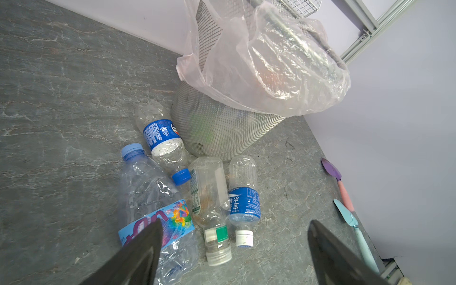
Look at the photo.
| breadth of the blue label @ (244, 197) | 2.1 in |
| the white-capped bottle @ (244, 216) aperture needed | 2.2 in |
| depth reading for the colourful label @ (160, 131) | 11.2 in |
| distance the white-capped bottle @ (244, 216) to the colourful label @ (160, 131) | 8.1 in |
